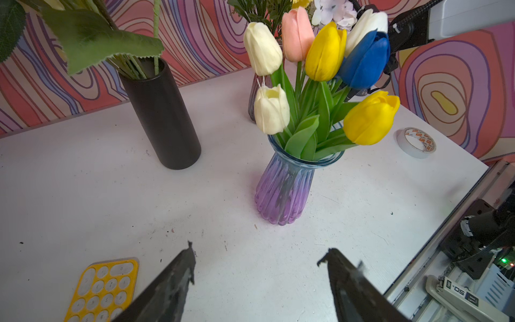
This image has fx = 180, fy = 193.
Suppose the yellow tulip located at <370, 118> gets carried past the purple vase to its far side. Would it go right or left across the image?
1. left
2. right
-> 1
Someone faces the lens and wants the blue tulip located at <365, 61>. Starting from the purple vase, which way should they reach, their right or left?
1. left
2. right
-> 1
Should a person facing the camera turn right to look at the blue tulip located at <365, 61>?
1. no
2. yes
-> 1
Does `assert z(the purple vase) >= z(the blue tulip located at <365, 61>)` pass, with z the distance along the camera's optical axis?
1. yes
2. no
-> 1
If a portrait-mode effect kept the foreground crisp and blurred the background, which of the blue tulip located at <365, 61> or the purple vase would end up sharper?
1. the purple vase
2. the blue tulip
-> 2
